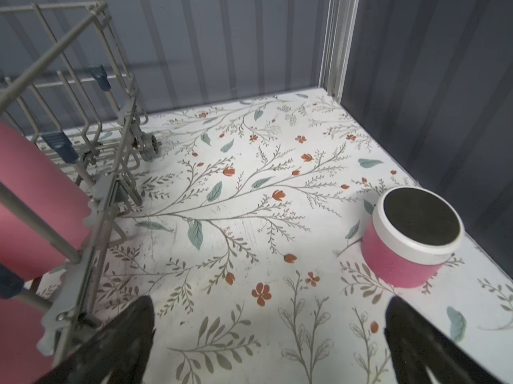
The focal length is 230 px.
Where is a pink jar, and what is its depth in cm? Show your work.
Position in the image: (413, 235)
Endpoints: (387, 282), (434, 193)
Apparent size = sqrt((434 - 387)**2 + (282 - 193)**2) = 101 px
Physical size ~ 8.0 cm
Depth = focal length * physical size / apparent size = 230 * 8.0 / 101 = 18.2 cm
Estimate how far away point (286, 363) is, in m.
0.166
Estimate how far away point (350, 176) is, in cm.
29.2
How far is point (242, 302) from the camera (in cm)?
19.5
